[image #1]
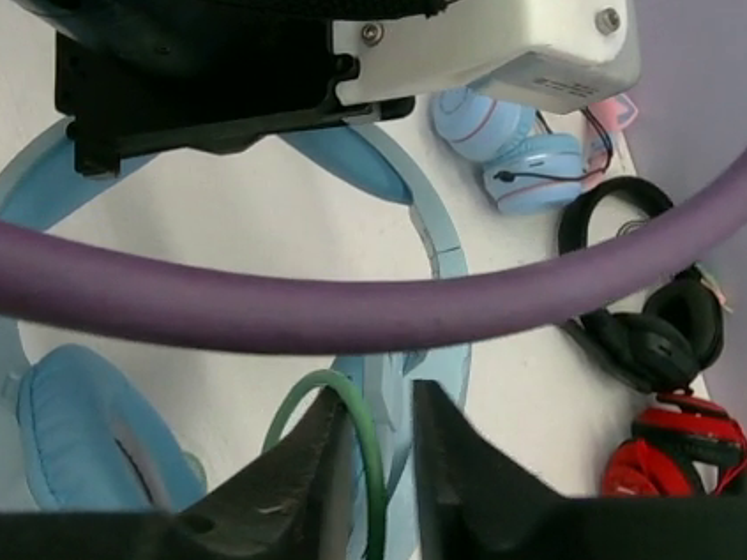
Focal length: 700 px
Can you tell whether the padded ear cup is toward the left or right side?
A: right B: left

A

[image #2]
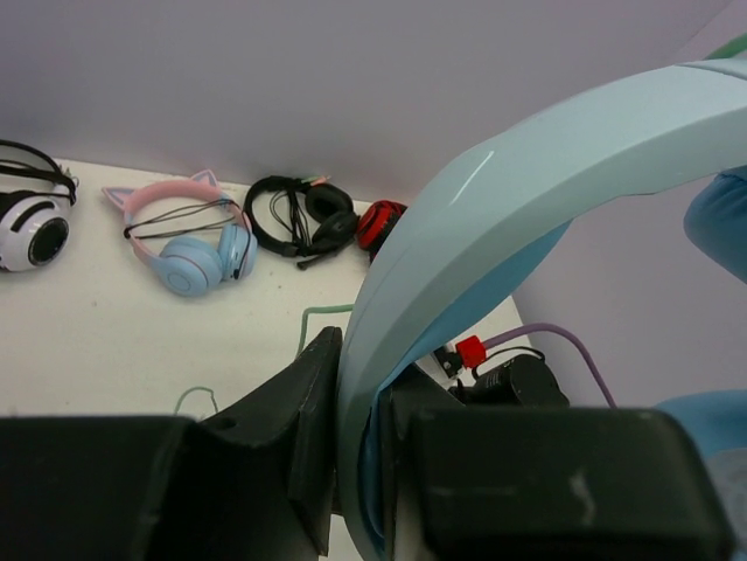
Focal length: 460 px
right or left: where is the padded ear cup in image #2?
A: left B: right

A

